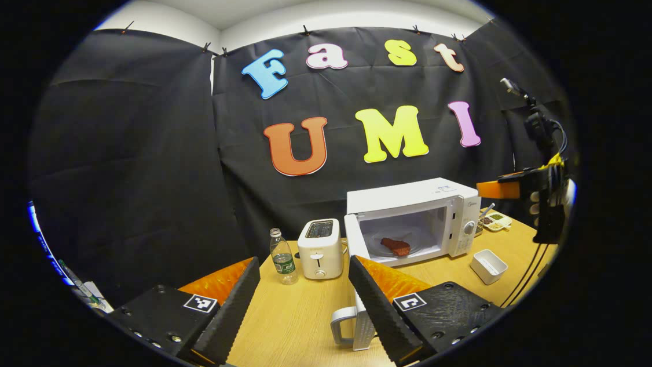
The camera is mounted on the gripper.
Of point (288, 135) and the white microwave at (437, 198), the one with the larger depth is point (288, 135).
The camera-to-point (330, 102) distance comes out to 80.0 cm.
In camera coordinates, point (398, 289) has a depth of 8.8 cm.
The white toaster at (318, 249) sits 46.2 cm from the camera.
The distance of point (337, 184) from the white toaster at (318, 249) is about 41.9 cm.
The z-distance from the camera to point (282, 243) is 45.8 cm.
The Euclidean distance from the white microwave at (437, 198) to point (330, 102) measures 66.3 cm.
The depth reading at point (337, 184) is 82.9 cm.
